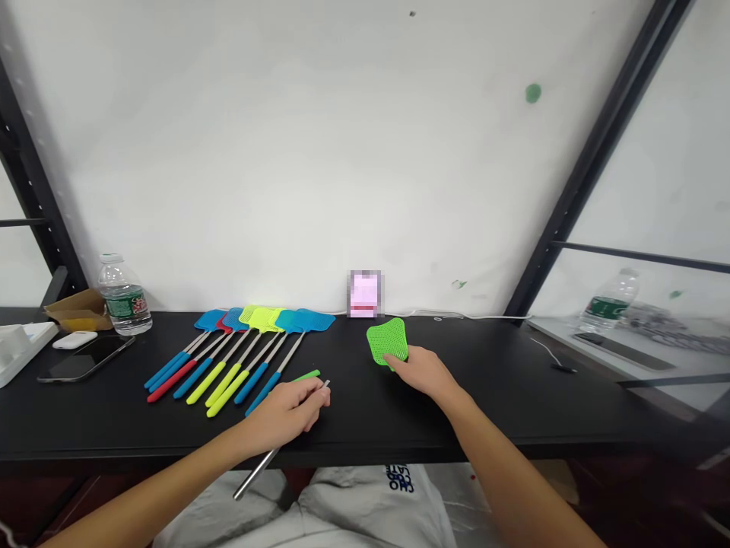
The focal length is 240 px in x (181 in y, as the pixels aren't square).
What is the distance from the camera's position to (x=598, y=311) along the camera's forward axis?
71.4 centimetres

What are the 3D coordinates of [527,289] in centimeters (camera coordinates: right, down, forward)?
(43.4, 5.5, 73.7)

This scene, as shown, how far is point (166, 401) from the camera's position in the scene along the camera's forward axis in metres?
0.311

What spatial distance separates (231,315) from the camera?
556mm

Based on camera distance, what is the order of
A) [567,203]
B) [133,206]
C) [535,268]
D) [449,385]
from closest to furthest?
[449,385] < [133,206] < [567,203] < [535,268]

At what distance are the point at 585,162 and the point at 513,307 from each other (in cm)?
47.5

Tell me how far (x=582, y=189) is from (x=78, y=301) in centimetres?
114.8

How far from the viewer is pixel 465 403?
13.25 inches

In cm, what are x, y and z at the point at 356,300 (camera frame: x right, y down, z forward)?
(-2.8, 9.7, 67.1)

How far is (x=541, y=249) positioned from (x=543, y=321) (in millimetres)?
292

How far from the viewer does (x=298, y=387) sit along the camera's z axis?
299mm

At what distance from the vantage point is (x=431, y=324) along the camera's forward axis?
0.712 m

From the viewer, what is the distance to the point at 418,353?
0.419m

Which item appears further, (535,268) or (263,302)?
(535,268)

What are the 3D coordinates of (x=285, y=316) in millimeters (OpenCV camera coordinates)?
(-203, 142, 589)

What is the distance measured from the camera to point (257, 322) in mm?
542

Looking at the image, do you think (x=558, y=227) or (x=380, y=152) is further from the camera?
(x=558, y=227)

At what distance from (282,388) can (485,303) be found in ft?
2.119

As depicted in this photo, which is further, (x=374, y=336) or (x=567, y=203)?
(x=567, y=203)

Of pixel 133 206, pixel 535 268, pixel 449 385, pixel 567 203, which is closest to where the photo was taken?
pixel 449 385

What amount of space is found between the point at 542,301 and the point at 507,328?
253mm

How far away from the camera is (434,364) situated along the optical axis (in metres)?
0.393

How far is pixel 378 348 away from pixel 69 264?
73.5 centimetres
